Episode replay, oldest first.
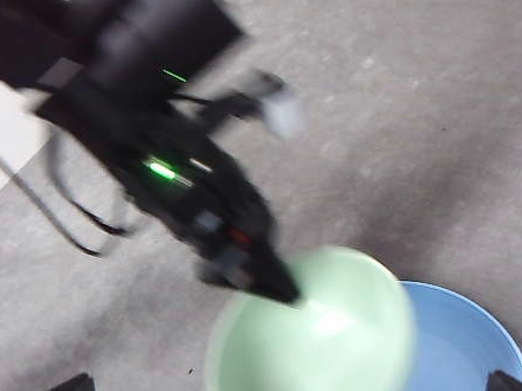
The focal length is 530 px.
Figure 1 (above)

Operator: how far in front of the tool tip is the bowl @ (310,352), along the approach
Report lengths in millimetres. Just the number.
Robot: 218
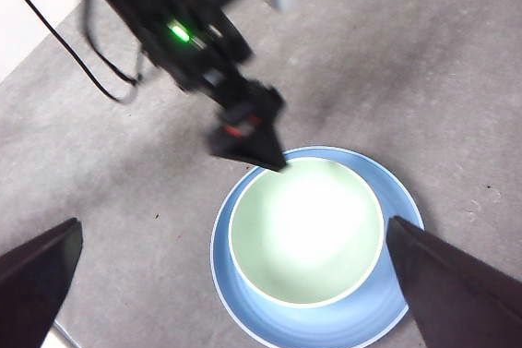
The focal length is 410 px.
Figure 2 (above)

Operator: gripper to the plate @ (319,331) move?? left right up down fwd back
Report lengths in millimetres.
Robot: right: 73, down: 218, forward: 168
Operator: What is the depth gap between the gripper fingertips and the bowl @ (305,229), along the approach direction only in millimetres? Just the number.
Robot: 244
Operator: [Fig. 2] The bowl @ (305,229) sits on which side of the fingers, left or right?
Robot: right
